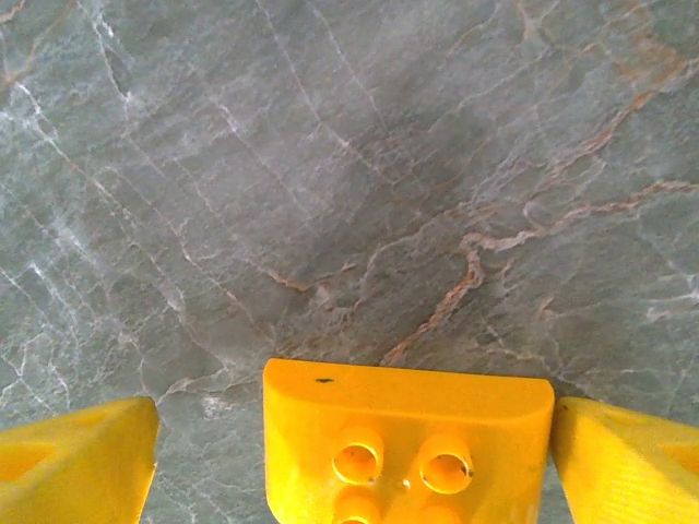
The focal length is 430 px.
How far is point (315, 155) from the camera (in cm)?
8.9
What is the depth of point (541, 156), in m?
0.083
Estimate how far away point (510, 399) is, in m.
0.085
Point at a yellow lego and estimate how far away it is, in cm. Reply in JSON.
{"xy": [369, 444], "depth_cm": 7.9}
